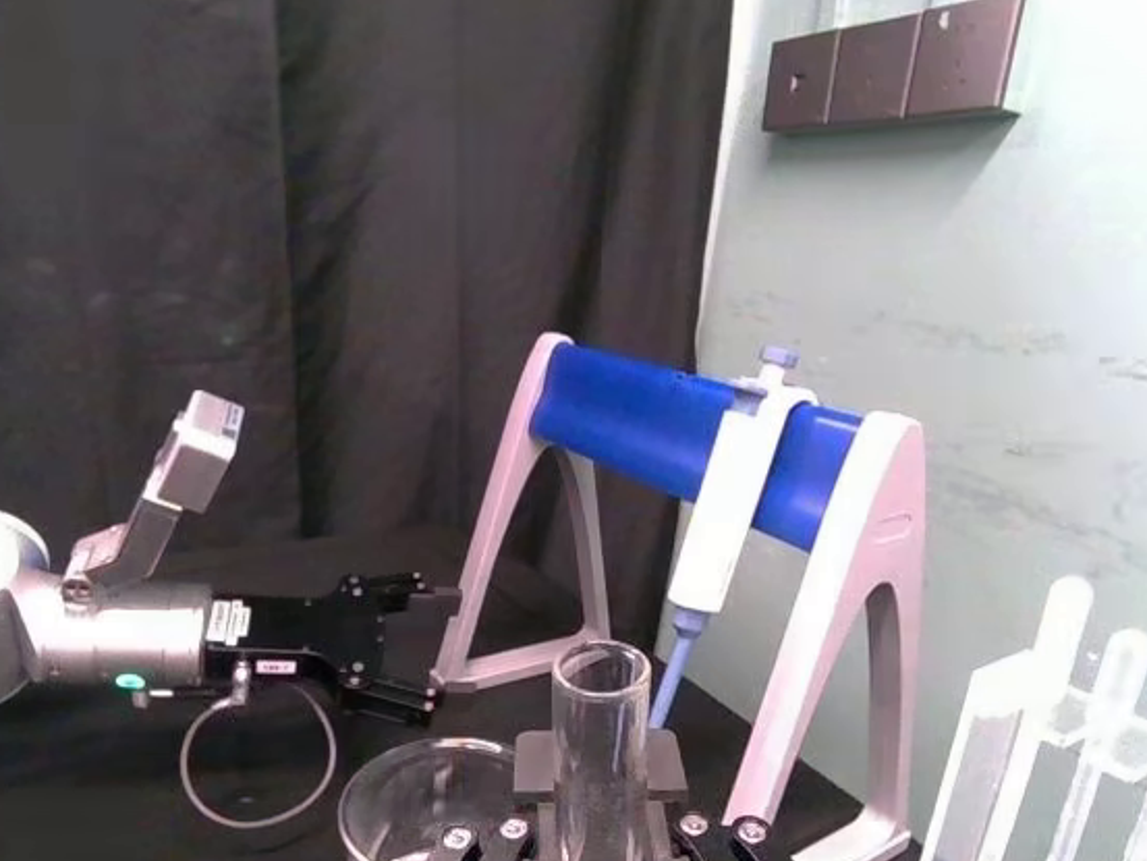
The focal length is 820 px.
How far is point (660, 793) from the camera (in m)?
0.143
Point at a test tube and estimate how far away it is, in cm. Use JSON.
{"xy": [602, 677], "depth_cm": 14.0}
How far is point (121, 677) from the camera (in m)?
0.431
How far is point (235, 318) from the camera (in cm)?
81.4
